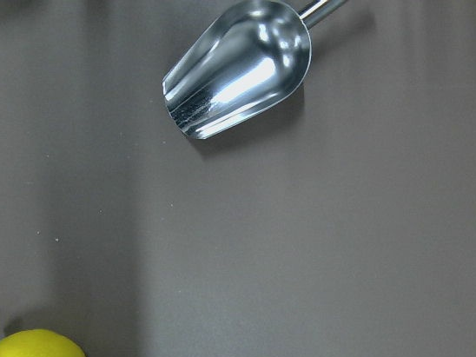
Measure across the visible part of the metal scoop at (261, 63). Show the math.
True span ≈ 9.7 cm
Opposite edges: (219, 16), (290, 95)
Span in the image = √((290 − 219)² + (95 − 16)²) = 106 px
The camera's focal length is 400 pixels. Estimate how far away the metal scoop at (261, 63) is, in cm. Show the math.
Distance from the camera = focal length × true span ÷ span in the image = 400 × 9.7 ÷ 106 = 36.6 cm
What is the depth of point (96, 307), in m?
0.40
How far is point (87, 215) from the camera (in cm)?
40.0
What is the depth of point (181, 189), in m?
0.40
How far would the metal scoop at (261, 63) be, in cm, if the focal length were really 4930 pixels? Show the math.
Distance from the camera = focal length × true span ÷ span in the image = 4930 × 9.7 ÷ 106 = 451.1 cm
